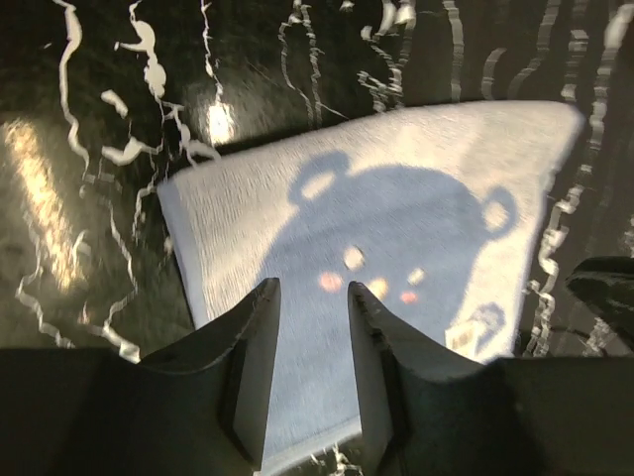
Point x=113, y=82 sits 6 inches from the camera.
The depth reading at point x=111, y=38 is 6 inches.
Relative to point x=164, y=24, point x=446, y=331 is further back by 6 inches.
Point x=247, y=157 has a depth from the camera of 7 inches.
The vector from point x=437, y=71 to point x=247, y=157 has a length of 5 inches.
